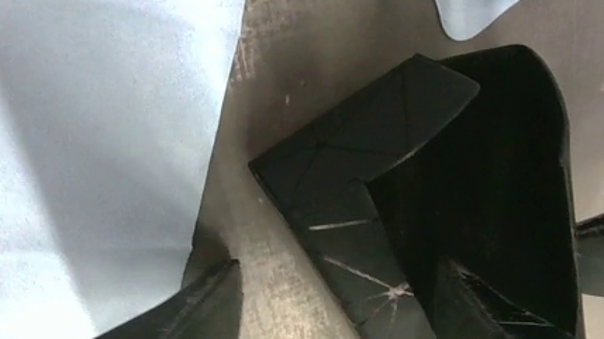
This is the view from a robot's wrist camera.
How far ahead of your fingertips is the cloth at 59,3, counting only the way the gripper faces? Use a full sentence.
Only counting the approach direction, the cloth at 59,3 is forward of the fingertip plane by 1.3 centimetres.
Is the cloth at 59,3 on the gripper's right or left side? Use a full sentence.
To center on the cloth at 59,3, the arm must translate left.
